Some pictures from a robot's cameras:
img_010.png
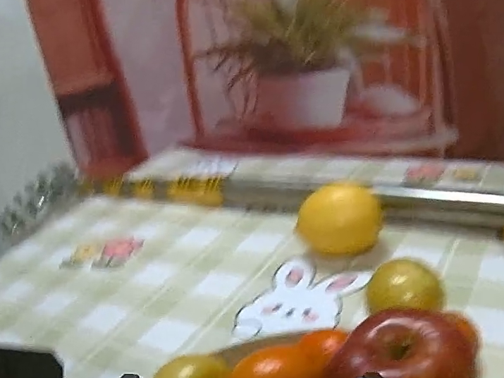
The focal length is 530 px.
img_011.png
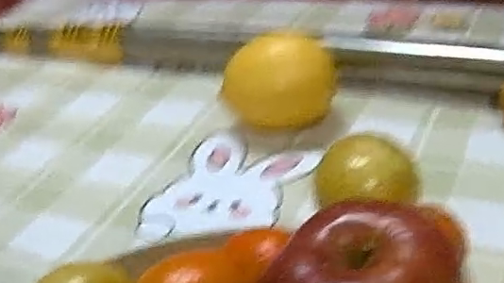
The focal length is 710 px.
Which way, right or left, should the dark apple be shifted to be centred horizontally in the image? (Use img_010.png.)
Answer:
left
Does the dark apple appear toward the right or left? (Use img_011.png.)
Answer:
right
